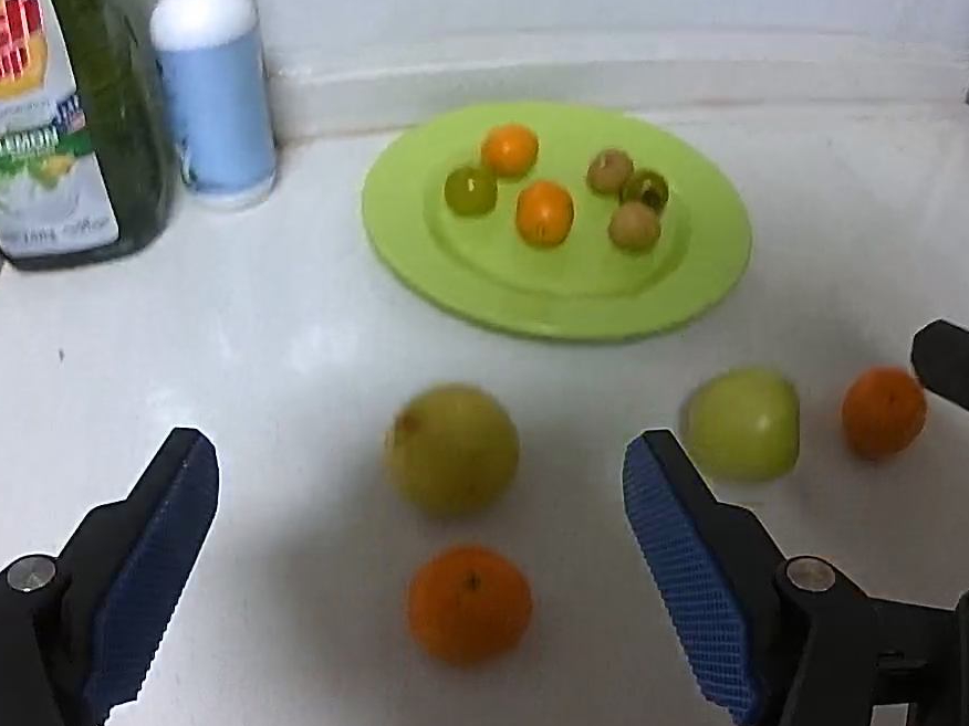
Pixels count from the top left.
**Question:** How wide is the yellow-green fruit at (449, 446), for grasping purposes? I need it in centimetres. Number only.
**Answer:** 4.7

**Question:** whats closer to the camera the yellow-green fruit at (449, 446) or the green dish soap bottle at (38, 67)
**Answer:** yellow-green fruit

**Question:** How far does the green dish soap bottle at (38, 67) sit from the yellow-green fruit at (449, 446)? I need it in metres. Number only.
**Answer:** 0.255

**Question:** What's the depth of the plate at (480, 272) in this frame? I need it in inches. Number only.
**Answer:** 13.6

